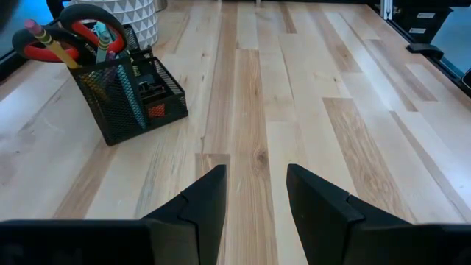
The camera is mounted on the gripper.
Input: Determine the axial distance between the fingertips and the teal pen at [136, 103]. In millimetres, please.
Output: 165
Input: How much left-right adjustment before the fingers are lined up with the teal pen at [136, 103]? In millimetres, please. Use signs: + is left.
Output: 124
Input: Which side of the fingers is the yellow pencil at [48, 40] on, and how far over? In millimetres, please. Use signs: + is left.
Output: 151
Input: teleop check: sideways distance from claw to the red-handled scissors at [80, 26]? In millimetres, please. Count left as positive.
Output: 138
Input: In the wrist camera, up or down from the end effector centerline, how far is the red-handled scissors at [80, 26]? In millimetres, please. Use signs: + is up.
Output: 73
Input: Given the wrist camera frame, should the end effector be moved up or down to point directly at the yellow pencil at [48, 40]?
Output: up
